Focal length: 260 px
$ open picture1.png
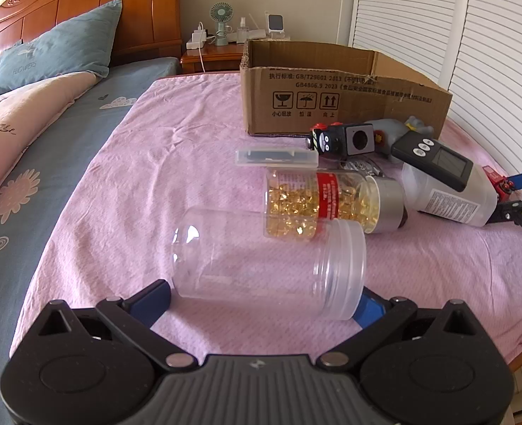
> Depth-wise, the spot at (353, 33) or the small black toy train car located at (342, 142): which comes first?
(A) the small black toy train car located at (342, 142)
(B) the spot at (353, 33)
(A) the small black toy train car located at (342, 142)
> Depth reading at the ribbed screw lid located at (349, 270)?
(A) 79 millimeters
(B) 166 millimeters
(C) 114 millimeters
(C) 114 millimeters
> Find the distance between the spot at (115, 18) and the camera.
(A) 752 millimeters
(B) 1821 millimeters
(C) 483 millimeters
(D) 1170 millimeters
(A) 752 millimeters
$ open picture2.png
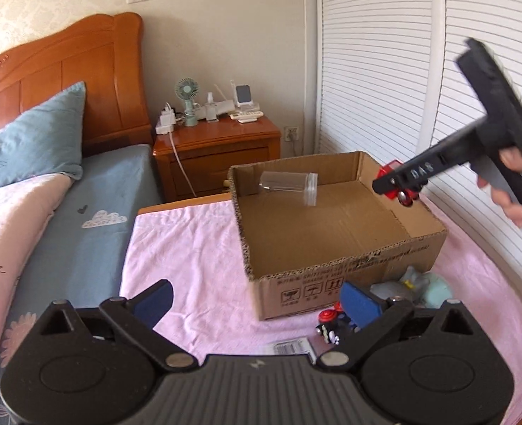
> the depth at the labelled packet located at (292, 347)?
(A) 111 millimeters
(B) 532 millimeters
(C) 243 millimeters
(C) 243 millimeters
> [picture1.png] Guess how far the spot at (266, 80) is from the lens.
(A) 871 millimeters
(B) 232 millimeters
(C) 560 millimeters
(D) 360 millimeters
(B) 232 millimeters
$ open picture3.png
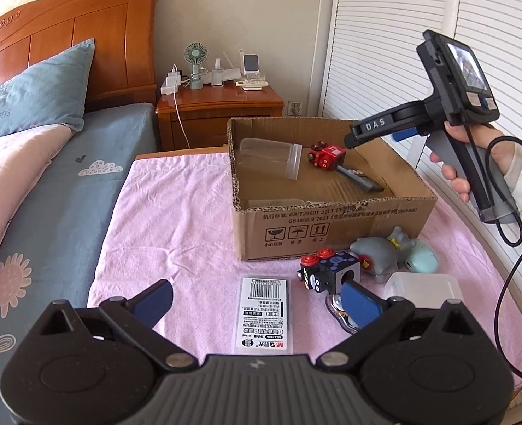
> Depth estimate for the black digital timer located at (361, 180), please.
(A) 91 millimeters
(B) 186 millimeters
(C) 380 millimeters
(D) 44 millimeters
(C) 380 millimeters
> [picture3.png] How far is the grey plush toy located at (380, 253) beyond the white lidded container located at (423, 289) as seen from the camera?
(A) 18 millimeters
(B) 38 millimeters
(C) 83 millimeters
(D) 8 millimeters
(B) 38 millimeters
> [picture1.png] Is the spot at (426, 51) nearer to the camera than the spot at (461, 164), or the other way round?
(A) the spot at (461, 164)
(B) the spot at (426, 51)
(A) the spot at (461, 164)
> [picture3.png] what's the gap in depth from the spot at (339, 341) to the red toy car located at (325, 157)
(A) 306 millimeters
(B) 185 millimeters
(B) 185 millimeters
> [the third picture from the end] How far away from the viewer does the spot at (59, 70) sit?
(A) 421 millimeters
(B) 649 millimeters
(B) 649 millimeters
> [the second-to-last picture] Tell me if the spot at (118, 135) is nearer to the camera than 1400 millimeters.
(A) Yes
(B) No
(A) Yes
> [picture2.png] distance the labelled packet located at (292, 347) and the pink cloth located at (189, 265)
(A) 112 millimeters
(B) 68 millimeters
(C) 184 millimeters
(C) 184 millimeters
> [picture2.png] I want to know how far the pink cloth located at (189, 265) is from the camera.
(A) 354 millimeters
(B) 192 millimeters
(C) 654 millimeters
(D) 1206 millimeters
(A) 354 millimeters
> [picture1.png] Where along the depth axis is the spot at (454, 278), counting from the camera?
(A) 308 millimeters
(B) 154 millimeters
(B) 154 millimeters
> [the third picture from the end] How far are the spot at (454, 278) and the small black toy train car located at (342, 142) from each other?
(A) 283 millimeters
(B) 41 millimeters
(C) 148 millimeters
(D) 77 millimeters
(C) 148 millimeters
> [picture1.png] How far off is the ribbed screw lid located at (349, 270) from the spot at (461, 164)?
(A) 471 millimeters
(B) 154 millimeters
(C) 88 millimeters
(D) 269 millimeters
(B) 154 millimeters
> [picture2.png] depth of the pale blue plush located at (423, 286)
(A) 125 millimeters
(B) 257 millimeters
(B) 257 millimeters
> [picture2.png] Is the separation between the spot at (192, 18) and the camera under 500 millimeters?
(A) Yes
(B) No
(B) No
